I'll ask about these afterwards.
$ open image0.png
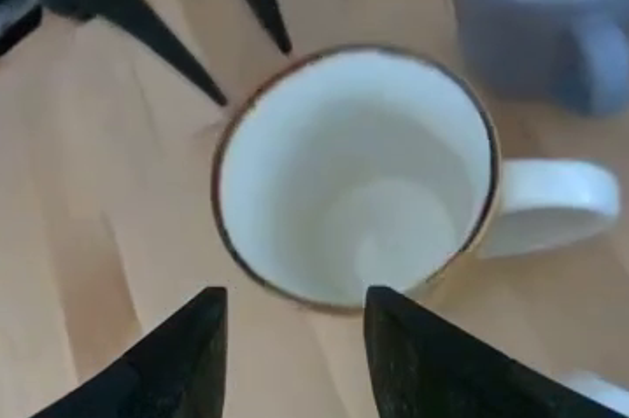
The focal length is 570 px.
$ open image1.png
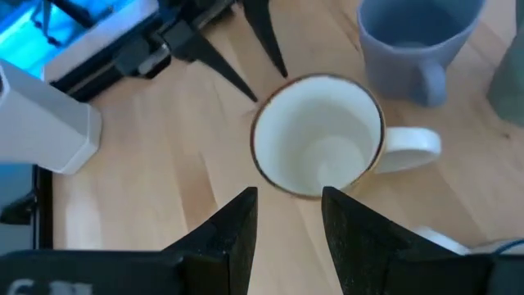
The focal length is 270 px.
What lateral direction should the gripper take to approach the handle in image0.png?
right
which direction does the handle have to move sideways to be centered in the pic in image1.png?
left
